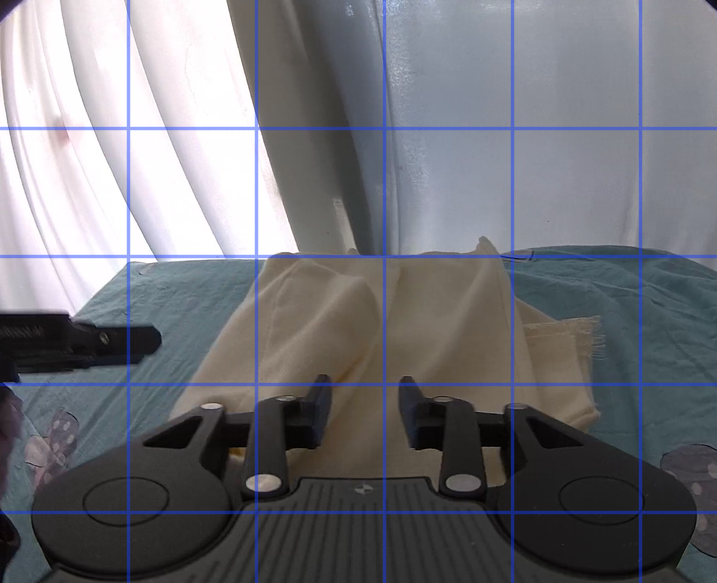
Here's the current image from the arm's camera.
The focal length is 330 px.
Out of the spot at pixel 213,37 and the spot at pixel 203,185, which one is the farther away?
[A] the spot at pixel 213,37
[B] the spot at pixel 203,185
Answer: [B]
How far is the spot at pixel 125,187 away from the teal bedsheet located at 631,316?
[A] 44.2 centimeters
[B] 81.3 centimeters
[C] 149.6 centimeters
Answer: [B]
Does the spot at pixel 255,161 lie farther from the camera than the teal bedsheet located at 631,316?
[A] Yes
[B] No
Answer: [A]
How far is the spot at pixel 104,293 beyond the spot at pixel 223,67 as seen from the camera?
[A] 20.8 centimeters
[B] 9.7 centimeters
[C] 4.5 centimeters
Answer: [A]
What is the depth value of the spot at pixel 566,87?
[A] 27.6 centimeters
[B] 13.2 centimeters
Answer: [A]
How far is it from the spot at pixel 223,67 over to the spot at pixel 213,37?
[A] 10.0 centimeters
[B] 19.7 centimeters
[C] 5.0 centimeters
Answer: [C]
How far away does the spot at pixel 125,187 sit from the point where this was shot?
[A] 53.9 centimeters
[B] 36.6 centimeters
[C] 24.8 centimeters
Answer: [A]
